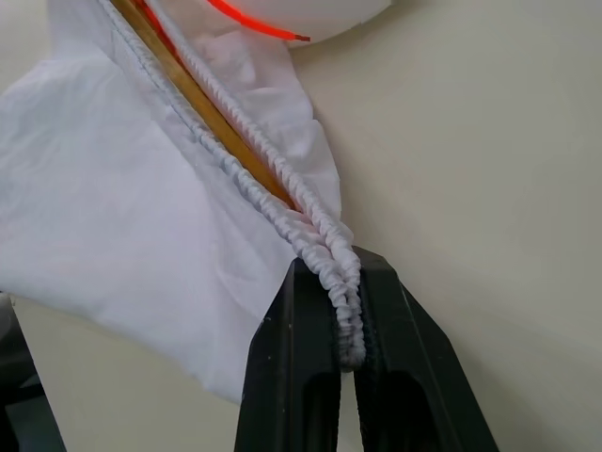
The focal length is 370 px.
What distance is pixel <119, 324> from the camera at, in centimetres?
roughly 15.9 centimetres
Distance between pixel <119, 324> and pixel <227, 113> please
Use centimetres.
roughly 10.9 centimetres
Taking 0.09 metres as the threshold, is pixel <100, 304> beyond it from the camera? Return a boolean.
true
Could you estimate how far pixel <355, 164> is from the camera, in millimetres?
roughly 148 millimetres
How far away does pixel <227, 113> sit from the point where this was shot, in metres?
roughly 0.103 metres
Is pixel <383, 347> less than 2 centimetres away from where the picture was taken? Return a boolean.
false
